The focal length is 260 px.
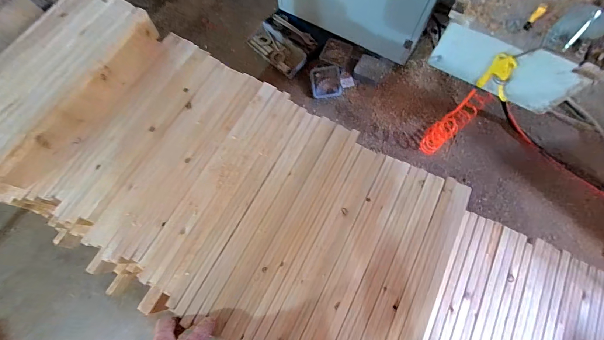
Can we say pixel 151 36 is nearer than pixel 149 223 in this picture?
No

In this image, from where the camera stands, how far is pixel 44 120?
54.0 centimetres

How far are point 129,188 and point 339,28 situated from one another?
1.334 meters

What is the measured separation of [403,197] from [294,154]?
253mm

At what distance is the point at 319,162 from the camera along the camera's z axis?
57.8 centimetres

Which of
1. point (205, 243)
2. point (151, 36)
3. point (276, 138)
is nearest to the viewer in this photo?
point (205, 243)

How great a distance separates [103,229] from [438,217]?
68.0 cm

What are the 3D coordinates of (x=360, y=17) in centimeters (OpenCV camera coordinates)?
(30.3, -79.2, 134.5)

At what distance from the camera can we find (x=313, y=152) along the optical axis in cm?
58.5

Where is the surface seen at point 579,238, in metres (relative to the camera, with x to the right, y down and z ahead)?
(1.254, 0.310, 1.172)

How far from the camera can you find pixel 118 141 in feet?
1.955

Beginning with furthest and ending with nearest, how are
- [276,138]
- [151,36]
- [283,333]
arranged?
[151,36] > [276,138] > [283,333]

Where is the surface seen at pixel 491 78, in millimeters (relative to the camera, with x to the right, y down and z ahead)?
(528, -255, 723)

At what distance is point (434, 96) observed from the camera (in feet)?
4.662

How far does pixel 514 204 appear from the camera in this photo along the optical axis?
120.3 cm

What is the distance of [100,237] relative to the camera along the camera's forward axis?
0.518 meters

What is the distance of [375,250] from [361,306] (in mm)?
105

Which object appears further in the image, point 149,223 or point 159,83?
point 159,83

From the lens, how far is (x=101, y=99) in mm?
613

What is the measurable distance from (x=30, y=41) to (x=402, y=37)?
1.339 m

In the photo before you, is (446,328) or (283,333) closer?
(283,333)

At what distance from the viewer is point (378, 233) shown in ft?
1.723

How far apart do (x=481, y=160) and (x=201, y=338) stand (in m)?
1.406
